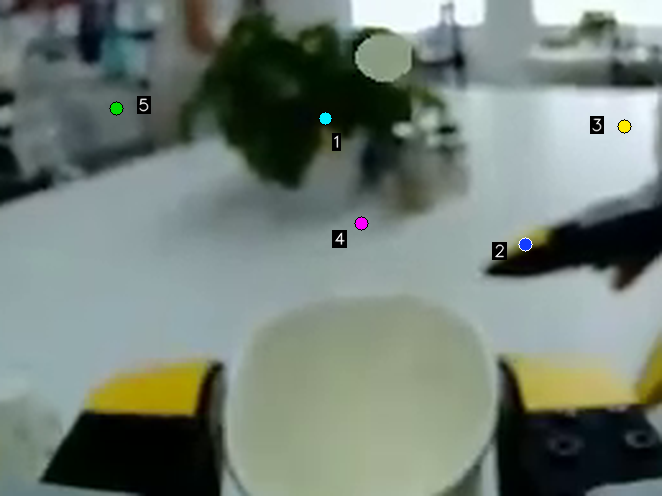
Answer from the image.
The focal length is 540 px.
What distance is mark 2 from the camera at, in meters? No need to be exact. 0.34 m
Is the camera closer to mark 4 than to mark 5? Yes
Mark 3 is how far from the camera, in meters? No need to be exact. 1.16 m
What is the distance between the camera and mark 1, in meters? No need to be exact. 0.76 m
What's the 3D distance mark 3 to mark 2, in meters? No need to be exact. 1.04 m
